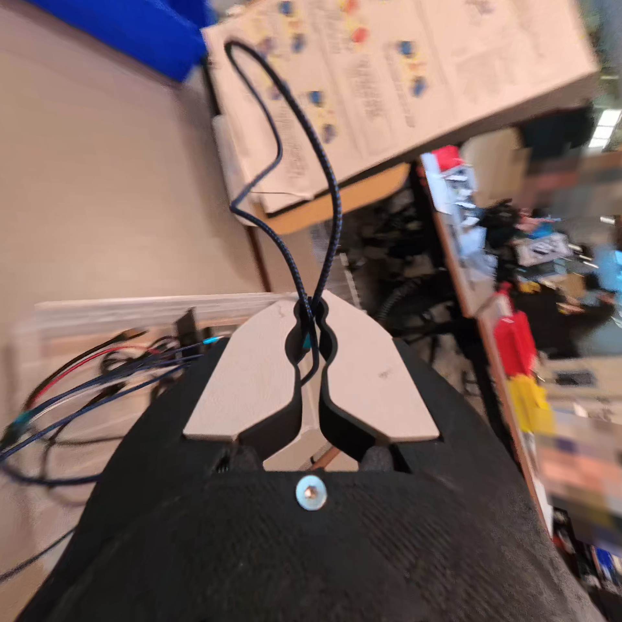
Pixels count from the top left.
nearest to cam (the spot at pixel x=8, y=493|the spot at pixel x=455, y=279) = The spot at pixel x=8, y=493
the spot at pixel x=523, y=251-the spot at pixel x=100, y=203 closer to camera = The spot at pixel x=100, y=203
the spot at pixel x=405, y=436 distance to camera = 6.4cm
